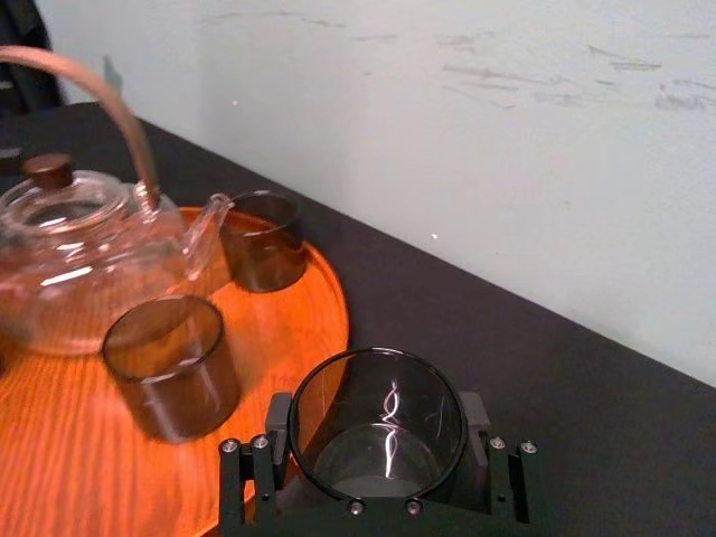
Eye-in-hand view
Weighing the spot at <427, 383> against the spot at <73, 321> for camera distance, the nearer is the spot at <427, 383>.
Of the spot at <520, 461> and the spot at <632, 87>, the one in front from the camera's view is the spot at <520, 461>.
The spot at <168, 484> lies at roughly 23.8 centimeters from the camera.
